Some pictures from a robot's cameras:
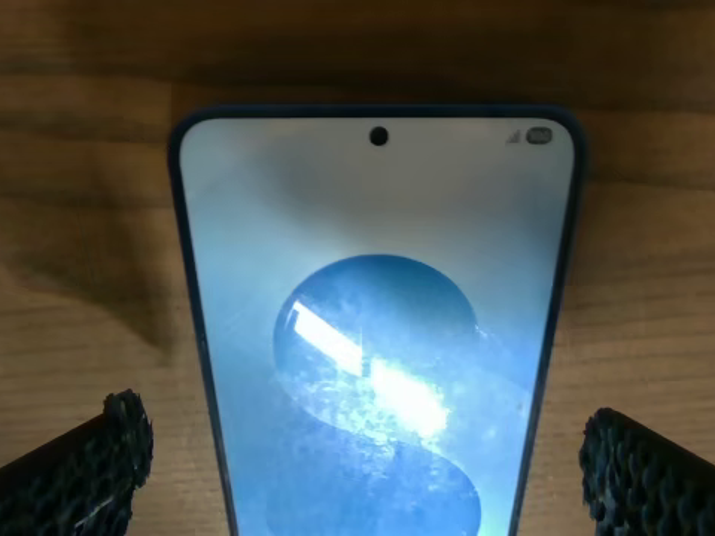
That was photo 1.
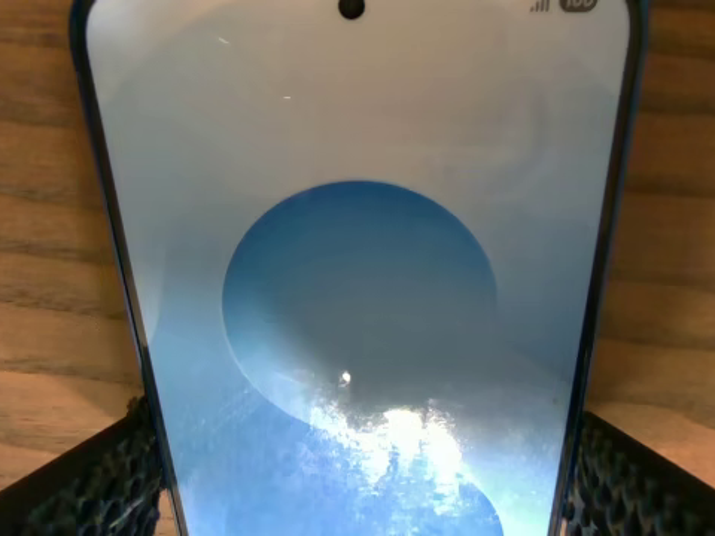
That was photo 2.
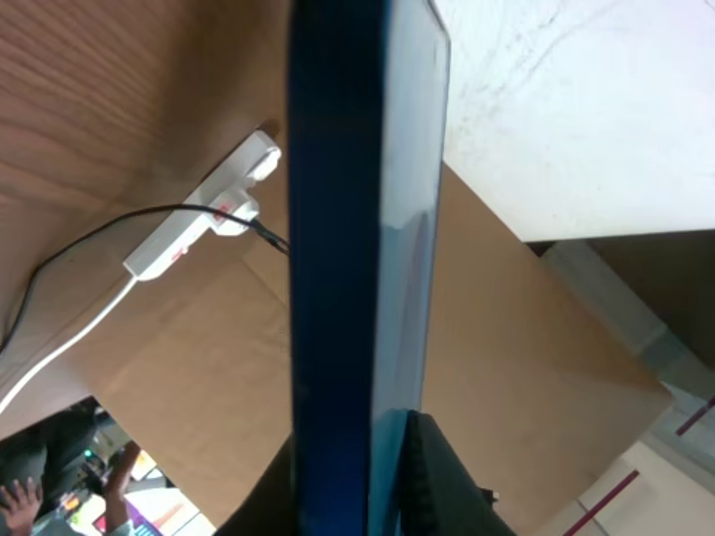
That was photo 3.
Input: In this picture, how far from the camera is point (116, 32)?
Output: 25.3 centimeters
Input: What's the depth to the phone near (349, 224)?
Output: 4.9 centimeters
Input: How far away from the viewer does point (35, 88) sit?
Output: 24.3 centimeters
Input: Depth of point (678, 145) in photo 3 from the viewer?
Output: 36.1 centimeters
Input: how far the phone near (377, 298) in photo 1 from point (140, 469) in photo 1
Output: 6.2 centimeters
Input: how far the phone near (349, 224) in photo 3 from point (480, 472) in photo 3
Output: 98.4 centimeters
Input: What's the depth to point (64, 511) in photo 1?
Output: 7.7 centimeters
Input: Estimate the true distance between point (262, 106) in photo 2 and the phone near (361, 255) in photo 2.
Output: 2.4 centimeters
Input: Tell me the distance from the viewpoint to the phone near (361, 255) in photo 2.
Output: 6.9 centimeters
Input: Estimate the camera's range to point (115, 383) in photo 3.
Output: 97.8 centimeters
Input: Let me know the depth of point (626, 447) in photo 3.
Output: 89.1 centimeters
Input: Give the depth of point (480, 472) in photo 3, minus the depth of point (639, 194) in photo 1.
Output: 82.1 centimeters
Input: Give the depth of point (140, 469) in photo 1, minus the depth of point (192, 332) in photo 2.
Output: 2.8 centimeters
